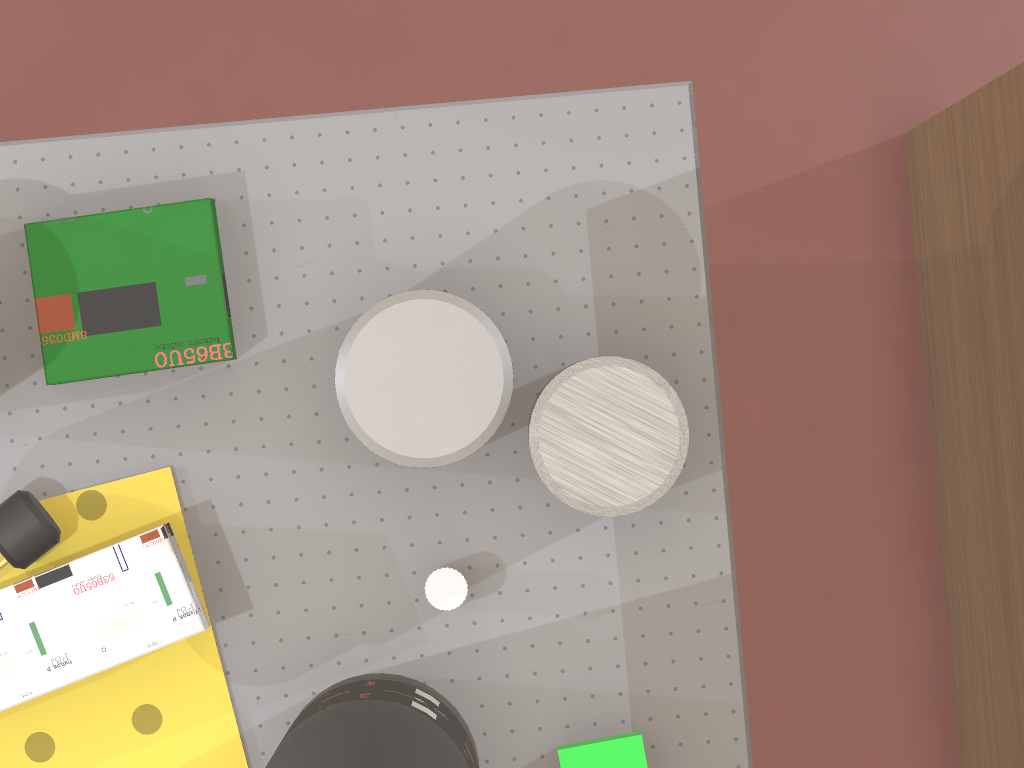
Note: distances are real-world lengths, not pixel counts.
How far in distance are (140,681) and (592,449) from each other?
0.25 meters

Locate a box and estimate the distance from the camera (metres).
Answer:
(130, 291), 1.913 metres

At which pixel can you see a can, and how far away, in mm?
(424, 378), 1831 mm

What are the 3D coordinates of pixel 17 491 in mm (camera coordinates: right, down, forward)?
(-215, 47, 1920)

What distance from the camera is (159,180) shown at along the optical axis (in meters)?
1.94

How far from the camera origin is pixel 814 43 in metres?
2.85

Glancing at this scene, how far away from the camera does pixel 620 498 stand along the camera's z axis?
181.9 cm

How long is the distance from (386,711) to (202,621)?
0.640 feet

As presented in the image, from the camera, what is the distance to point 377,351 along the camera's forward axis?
183.1 centimetres

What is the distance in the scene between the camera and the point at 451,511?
6.368 feet

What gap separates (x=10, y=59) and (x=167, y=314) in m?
0.97

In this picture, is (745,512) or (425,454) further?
(745,512)

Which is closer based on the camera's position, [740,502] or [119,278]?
[119,278]

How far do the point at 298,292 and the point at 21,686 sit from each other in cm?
21.0

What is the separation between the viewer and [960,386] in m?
2.64

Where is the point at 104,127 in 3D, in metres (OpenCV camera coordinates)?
(-0.262, -0.165, 2.849)

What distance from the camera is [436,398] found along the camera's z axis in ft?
6.01

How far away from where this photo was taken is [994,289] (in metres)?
2.41
